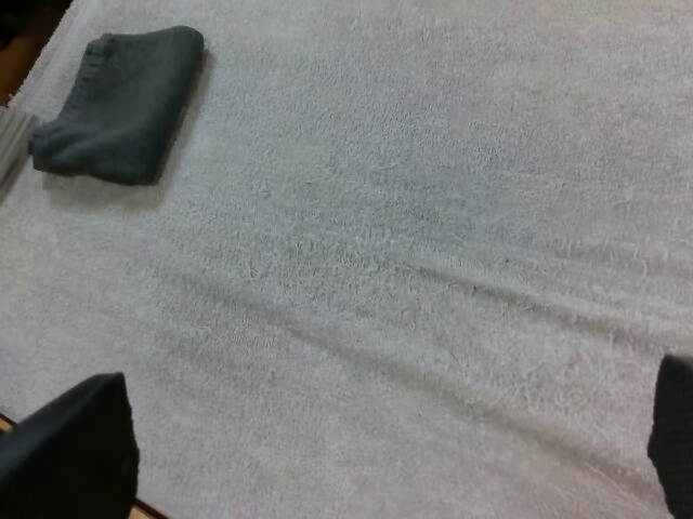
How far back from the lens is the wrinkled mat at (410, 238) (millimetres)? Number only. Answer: 457
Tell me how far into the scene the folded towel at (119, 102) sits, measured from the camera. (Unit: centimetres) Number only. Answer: 61.3
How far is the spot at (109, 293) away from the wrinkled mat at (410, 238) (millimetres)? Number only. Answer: 270
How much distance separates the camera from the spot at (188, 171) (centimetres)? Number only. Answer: 58.9
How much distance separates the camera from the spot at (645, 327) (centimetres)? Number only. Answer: 37.2
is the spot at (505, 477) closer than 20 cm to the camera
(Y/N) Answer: N
